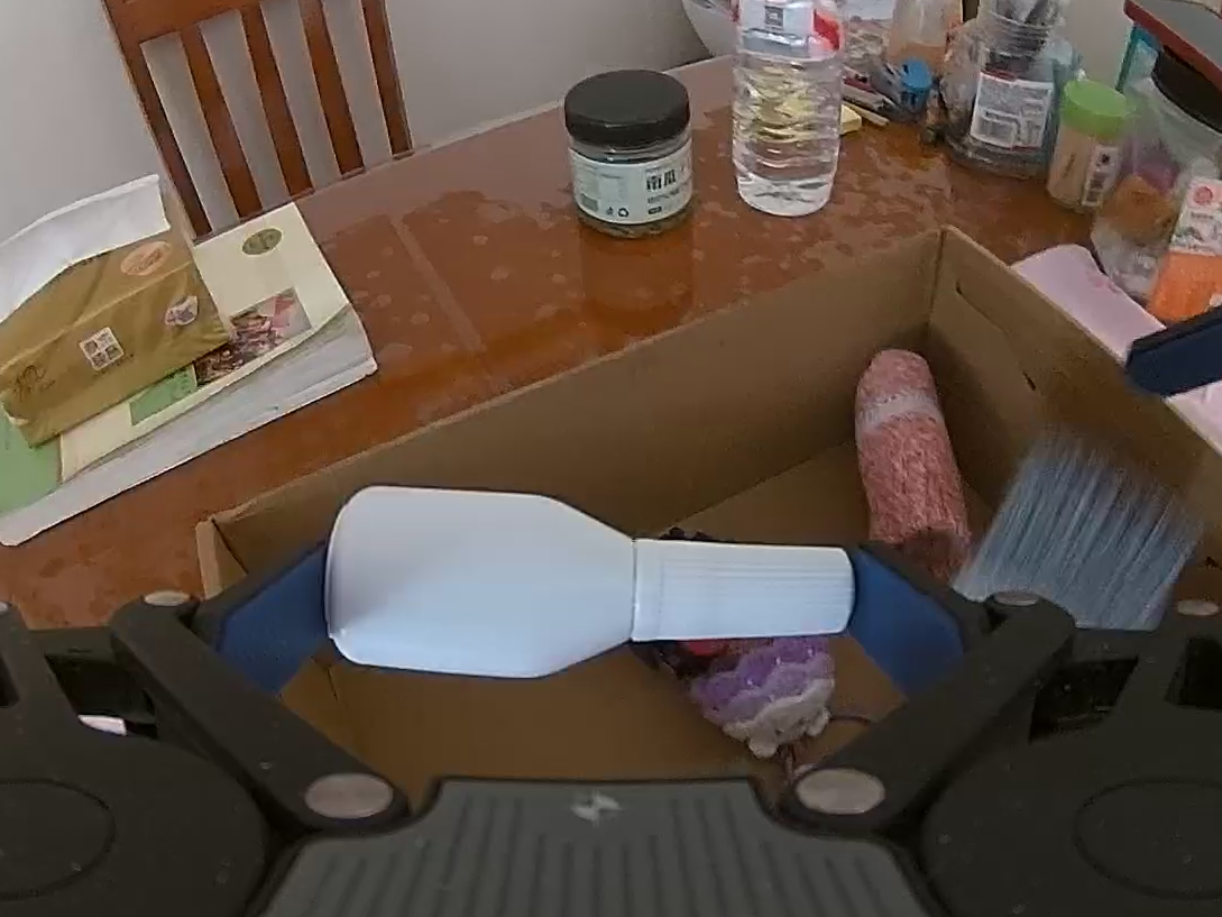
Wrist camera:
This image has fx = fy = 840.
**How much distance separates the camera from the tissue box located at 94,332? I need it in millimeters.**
362 mm

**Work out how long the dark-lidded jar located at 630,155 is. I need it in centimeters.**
10 cm

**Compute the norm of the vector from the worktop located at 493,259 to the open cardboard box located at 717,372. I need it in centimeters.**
23 cm

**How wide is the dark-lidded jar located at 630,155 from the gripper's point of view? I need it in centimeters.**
7 cm

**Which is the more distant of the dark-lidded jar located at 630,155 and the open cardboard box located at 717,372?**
The dark-lidded jar

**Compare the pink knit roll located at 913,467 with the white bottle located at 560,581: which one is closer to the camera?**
The white bottle

